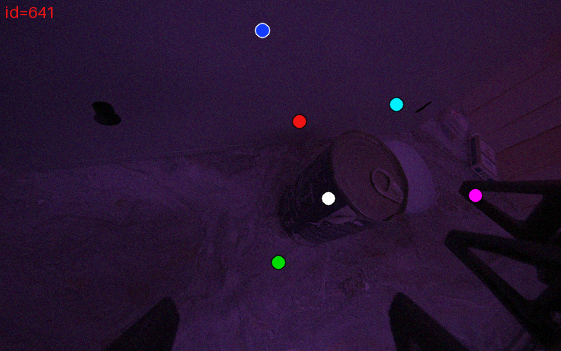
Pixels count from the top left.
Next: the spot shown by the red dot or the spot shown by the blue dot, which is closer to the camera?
spot shown by the blue dot
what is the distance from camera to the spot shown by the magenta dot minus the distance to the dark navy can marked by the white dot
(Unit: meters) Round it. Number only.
0.07
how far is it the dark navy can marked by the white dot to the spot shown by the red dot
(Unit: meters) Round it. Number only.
0.11
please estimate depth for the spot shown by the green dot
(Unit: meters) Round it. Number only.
0.22
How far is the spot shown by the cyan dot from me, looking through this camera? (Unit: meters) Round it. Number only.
0.29
